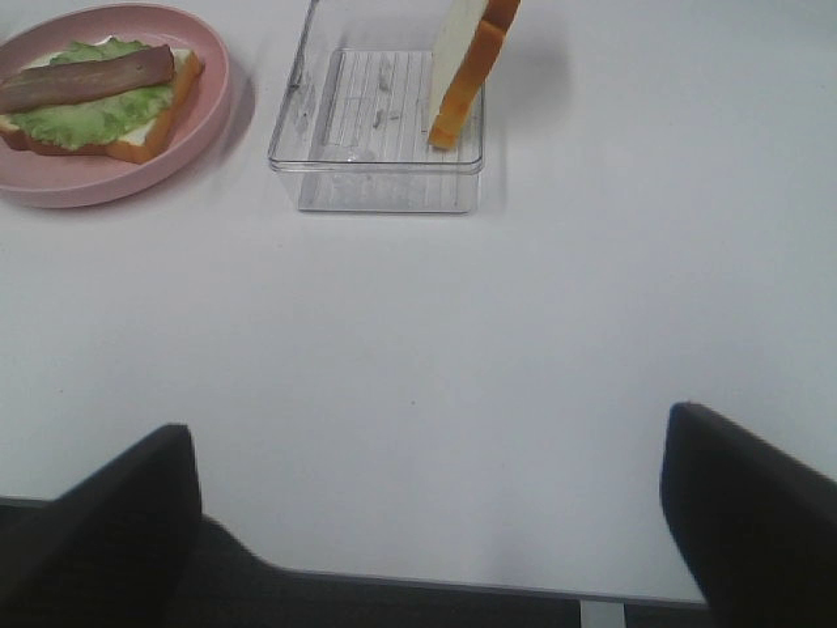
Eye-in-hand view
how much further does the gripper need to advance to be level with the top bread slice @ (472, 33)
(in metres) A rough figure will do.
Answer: 0.31 m
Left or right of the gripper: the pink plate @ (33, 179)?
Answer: left
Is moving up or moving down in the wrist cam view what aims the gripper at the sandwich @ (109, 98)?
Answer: up
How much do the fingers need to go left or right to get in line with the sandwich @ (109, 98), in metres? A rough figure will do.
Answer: left 0.20 m
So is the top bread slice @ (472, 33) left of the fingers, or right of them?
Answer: right
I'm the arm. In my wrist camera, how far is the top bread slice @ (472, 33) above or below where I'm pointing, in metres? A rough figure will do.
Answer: up 0.08 m
